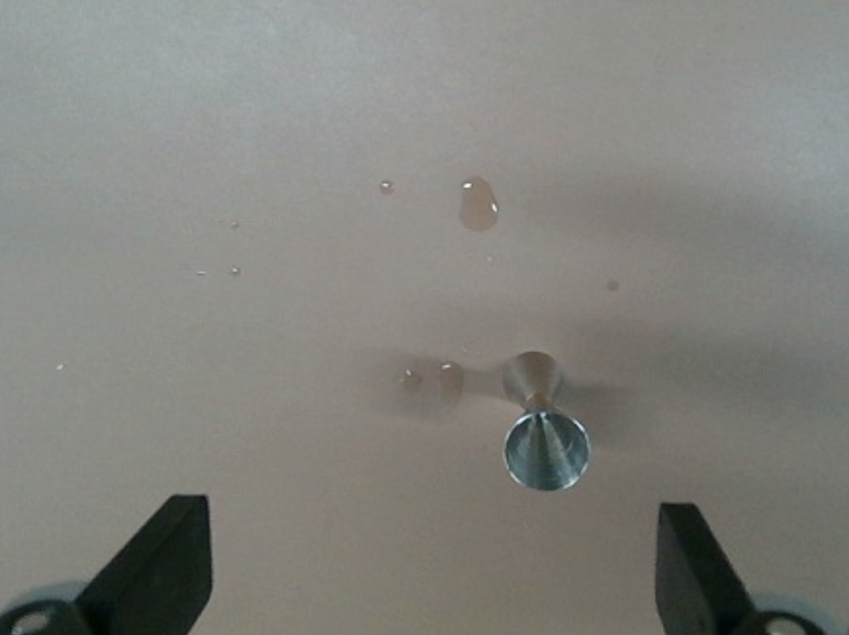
**what's the side-to-side gap from the fingers to the small steel hourglass jigger at (546, 444)
[cm]**
4.8 cm to the right

**Along the gripper's forward direction, how far do the fingertips have left to the small steel hourglass jigger at (546, 444)? [cm]**
26.7 cm

